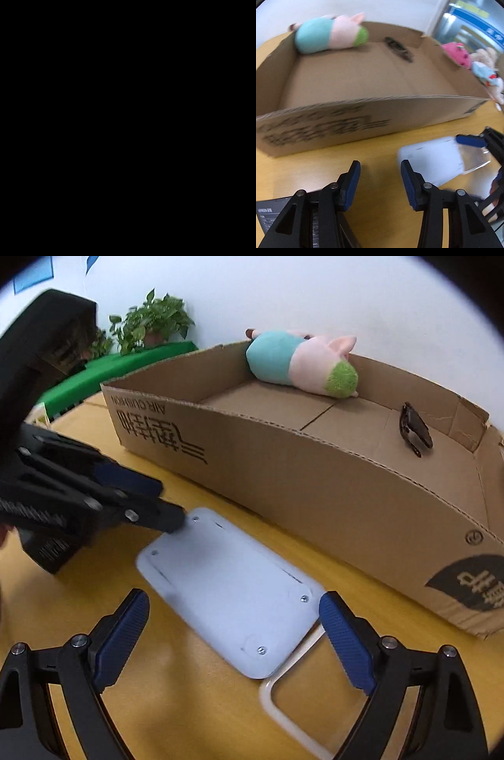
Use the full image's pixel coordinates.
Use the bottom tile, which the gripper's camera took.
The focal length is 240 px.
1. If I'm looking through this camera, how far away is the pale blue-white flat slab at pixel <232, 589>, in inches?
About 4.8 in.
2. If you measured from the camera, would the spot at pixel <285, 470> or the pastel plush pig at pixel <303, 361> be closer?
The spot at pixel <285, 470>.
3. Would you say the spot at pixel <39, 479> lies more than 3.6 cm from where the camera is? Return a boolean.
True
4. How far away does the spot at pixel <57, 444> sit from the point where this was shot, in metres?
About 0.118 m.
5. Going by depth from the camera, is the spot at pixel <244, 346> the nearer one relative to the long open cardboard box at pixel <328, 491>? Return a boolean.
False
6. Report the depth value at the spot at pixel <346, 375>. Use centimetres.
About 28.1 cm.
